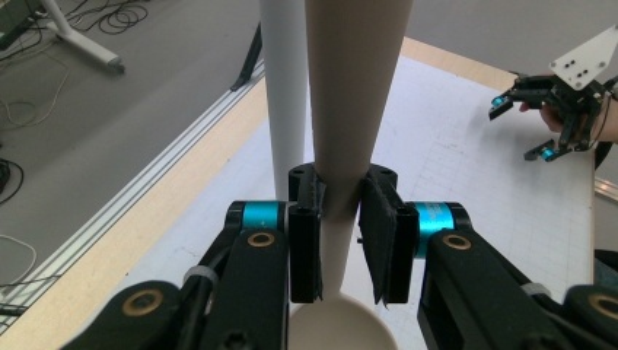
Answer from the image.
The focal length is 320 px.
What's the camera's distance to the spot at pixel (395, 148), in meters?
~0.513 meters.

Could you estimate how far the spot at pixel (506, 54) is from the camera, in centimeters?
~169.8 centimeters.

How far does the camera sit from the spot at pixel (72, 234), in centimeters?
~107.2 centimeters.

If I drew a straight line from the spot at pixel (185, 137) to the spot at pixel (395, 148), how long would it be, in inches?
~41.1 inches.

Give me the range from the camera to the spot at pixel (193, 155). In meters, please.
~0.492 meters.

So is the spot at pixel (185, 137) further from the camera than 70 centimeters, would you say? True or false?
True.

